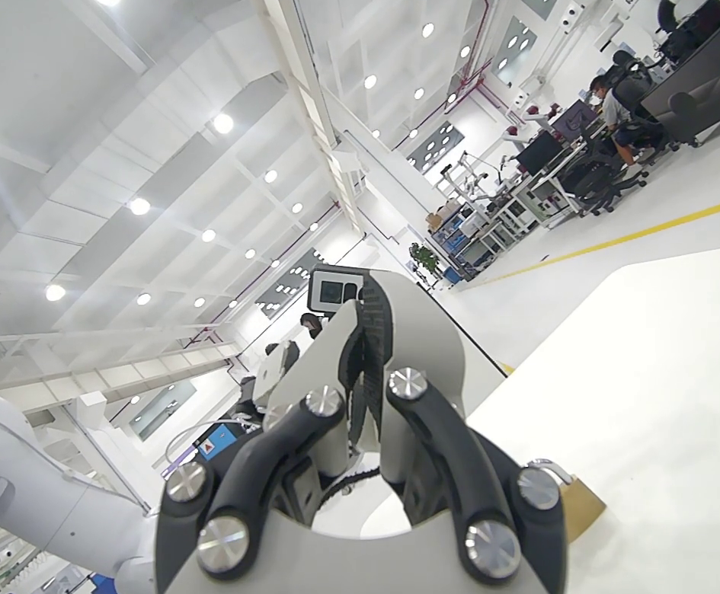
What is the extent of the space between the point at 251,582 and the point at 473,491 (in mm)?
46

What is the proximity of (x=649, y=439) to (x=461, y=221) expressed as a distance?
5.913 metres

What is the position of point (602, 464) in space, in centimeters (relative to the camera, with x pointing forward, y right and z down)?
(31.7, 21.5, 14.7)

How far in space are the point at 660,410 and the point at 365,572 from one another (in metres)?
0.360

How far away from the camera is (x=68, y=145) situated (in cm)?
312.9

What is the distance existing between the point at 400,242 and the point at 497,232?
1.697 m

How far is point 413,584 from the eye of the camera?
0.061 m

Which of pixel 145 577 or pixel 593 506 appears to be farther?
pixel 145 577

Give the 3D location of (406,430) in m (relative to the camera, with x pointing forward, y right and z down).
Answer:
(0.097, 0.013, 0.035)

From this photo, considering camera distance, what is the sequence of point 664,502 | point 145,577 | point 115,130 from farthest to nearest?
point 115,130 > point 145,577 > point 664,502

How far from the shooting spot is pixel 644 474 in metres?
0.273

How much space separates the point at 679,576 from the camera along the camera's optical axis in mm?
199

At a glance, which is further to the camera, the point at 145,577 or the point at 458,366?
the point at 145,577

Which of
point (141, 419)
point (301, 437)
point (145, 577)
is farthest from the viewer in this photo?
point (141, 419)

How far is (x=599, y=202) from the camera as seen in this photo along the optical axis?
4.089 meters

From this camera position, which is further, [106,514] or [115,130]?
[115,130]

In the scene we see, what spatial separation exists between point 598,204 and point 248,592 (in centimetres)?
496.8

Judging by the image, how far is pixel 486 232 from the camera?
5.816 metres

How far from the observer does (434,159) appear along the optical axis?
679.5cm

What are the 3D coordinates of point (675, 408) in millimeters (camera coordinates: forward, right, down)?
(298, 264, 93)

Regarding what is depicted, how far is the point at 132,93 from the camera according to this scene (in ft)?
10.142

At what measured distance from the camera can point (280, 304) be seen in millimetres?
7108
